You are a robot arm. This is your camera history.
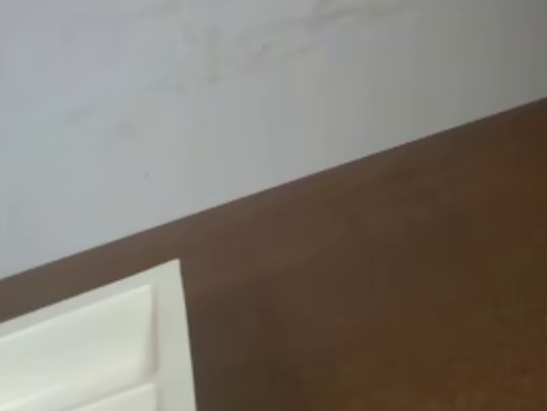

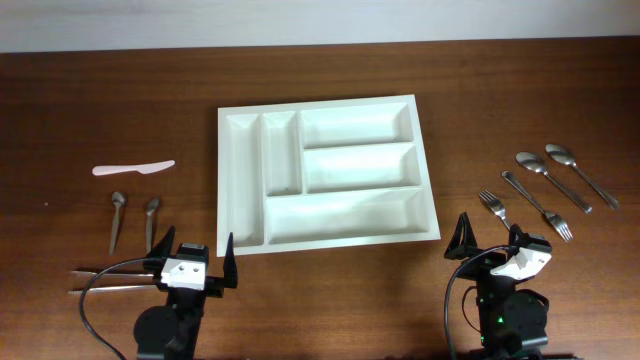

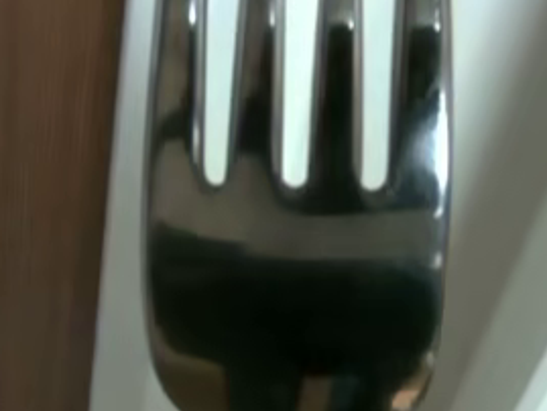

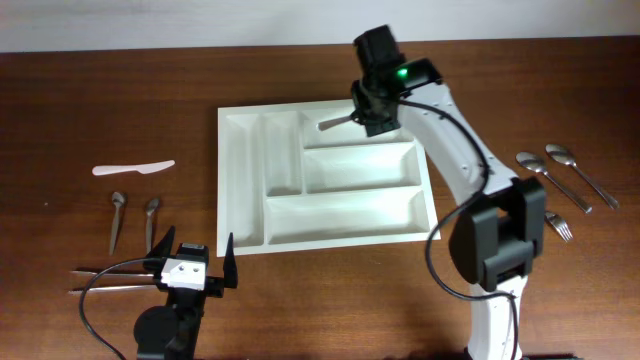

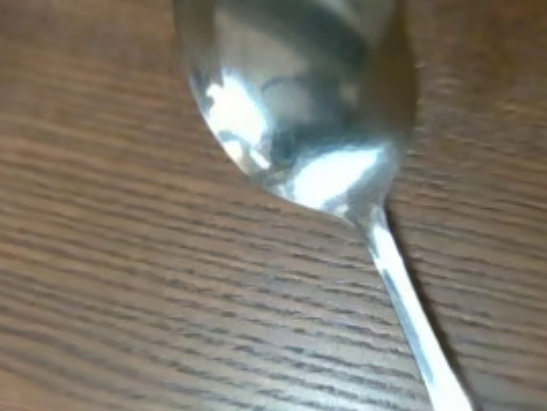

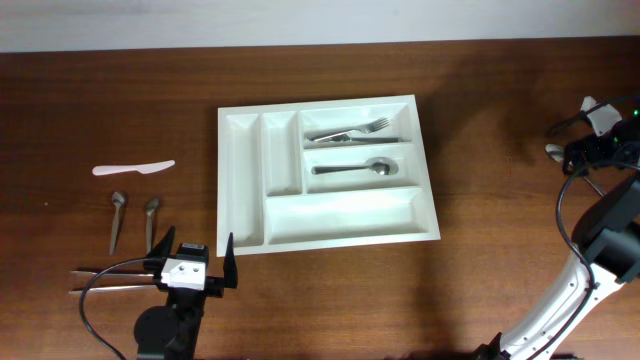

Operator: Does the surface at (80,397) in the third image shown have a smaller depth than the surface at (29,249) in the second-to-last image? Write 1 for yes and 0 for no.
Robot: 0
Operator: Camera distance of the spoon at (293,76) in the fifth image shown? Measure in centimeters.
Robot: About 12.8 centimeters.
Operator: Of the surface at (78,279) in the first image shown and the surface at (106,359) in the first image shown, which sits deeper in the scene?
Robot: The surface at (78,279) in the first image shown.
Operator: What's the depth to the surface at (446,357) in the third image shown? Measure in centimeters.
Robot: About 19.9 centimeters.
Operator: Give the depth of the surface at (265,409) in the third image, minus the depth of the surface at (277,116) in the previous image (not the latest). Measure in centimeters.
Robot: -4.7 centimeters.
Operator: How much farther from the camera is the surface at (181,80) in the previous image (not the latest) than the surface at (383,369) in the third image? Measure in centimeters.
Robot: 5.7 centimeters.
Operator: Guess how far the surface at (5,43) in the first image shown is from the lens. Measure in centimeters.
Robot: About 55.8 centimeters.
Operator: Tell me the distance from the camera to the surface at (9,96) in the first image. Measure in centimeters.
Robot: About 57.4 centimeters.
